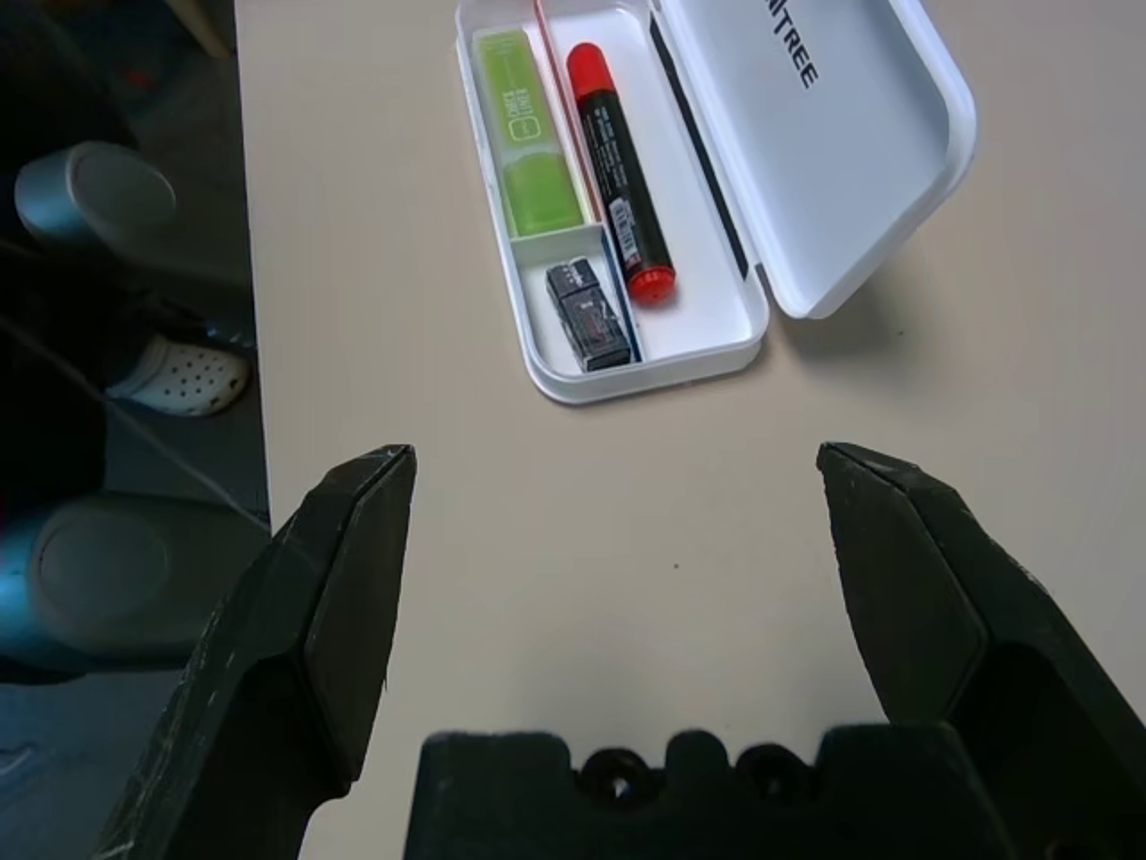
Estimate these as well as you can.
Q: From this photo, how wide is the marker at (650, 276)? Use inches.
A: 0.7 in
Q: How far back from the lens is the case? Use inches.
A: 9.4 in
